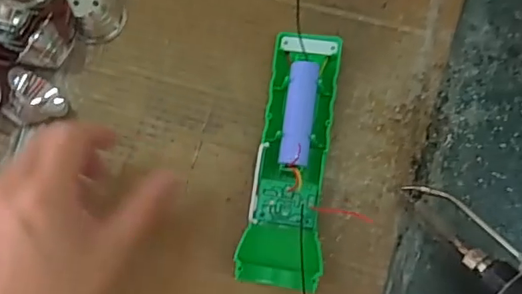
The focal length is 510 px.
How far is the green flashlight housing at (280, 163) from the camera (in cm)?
32.0
